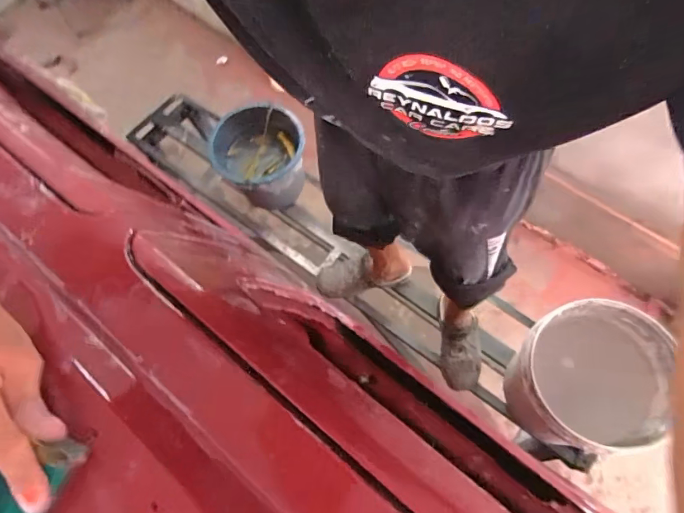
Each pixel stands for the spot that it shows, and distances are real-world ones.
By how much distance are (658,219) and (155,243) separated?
1.636 metres

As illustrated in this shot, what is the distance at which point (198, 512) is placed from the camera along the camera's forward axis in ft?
0.967

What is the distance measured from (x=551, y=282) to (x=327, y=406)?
1.842m

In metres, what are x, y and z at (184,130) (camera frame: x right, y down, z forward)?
(-0.538, -0.431, 1.533)

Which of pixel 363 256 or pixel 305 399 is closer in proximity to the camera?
pixel 305 399

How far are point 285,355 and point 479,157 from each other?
21.9 cm

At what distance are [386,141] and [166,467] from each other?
1.008ft

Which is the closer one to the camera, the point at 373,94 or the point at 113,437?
the point at 373,94

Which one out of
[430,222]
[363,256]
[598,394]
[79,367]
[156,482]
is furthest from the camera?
[363,256]

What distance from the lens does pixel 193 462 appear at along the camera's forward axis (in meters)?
0.315

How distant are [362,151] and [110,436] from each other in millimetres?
511

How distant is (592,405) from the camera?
91.7 centimetres

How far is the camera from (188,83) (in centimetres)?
249.0

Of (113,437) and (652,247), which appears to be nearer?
(113,437)

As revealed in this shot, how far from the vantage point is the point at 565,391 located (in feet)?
3.116

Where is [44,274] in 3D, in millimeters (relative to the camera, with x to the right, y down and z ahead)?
(-261, 15, 393)

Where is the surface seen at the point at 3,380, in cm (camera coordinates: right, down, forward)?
(-22.0, 8.1, 29.1)

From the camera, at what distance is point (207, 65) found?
2540 mm

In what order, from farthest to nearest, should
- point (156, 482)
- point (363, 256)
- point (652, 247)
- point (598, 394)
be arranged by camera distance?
point (652, 247) → point (363, 256) → point (598, 394) → point (156, 482)

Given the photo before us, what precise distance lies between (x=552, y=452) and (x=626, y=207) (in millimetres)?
877

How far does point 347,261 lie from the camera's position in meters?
1.283

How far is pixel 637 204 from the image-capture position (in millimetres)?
1476

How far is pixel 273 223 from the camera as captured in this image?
2.141 m
